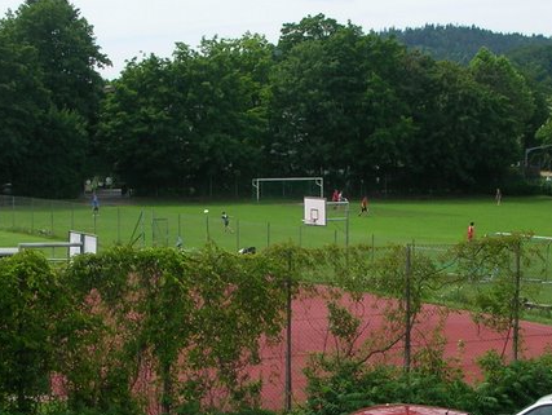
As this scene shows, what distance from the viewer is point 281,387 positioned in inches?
863

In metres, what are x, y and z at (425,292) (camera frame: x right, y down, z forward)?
(3.09, 1.76, 22.71)

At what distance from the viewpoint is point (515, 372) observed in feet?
73.8

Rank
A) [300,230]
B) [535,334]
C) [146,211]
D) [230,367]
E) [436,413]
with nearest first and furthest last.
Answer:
[436,413] → [230,367] → [535,334] → [300,230] → [146,211]

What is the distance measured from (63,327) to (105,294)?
1.02 m

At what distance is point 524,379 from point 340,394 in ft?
13.5

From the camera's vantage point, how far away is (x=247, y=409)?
801 inches

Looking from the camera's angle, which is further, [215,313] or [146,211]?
[146,211]

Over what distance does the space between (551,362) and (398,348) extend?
3.36 metres

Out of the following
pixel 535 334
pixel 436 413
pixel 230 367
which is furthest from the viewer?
pixel 535 334

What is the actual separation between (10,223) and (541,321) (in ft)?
149

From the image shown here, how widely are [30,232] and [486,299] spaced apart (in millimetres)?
45824

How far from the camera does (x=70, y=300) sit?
758 inches

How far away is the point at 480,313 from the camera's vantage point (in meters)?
24.0

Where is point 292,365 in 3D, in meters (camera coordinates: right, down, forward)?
(0.34, 3.25, 22.65)

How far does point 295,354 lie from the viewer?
22184mm

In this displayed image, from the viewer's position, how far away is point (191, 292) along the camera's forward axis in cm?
2049

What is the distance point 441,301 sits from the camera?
23.3 metres

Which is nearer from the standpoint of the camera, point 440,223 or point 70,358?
point 70,358

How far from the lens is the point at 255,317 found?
21057 mm

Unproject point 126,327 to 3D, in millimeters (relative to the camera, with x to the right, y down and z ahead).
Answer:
(-2674, 2153, 19815)

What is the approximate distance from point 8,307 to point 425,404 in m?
8.16
